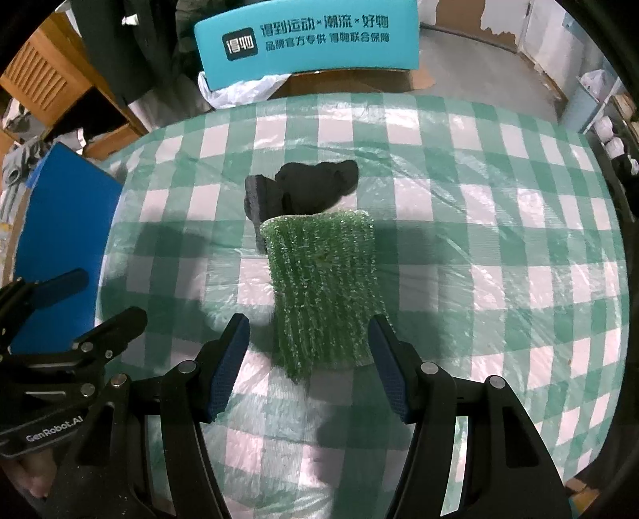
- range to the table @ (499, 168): 16.1 cm
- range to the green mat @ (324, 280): 15.3 cm
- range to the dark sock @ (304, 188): 15.5 cm
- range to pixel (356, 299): 15.9 cm
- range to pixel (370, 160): 18.7 cm
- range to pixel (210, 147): 21.5 cm
